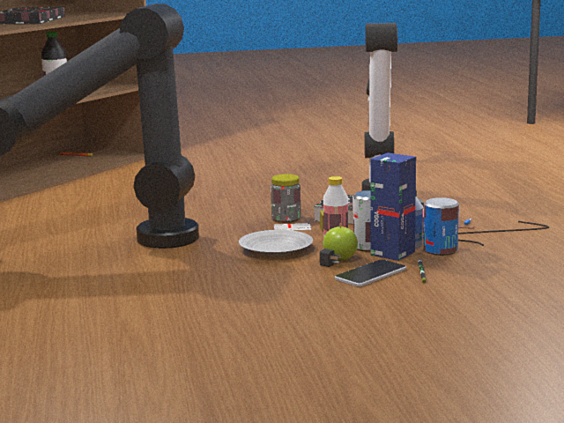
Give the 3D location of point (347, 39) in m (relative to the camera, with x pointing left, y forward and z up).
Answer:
(-0.372, 5.864, 0.977)

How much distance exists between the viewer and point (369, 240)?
2239 millimetres

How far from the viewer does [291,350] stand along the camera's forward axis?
1.746 meters

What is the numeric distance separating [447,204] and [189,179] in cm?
58.0

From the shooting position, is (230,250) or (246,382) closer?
(246,382)

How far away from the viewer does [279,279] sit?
208.8 centimetres

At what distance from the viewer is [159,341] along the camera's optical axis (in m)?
1.795

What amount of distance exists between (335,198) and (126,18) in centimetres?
59.5

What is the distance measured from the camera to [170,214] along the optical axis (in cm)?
231.5

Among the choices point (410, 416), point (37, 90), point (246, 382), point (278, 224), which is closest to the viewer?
point (410, 416)

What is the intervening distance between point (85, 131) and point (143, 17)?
1221 mm

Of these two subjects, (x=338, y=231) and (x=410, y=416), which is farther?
(x=338, y=231)

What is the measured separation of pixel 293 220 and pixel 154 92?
0.476 m

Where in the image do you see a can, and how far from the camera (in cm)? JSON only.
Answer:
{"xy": [441, 226], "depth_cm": 219.2}

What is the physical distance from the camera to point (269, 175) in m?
2.937

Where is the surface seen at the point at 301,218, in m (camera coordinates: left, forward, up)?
(-0.048, 2.515, -0.016)

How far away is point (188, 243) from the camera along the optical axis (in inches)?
91.41

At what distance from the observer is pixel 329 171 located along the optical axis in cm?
297.2
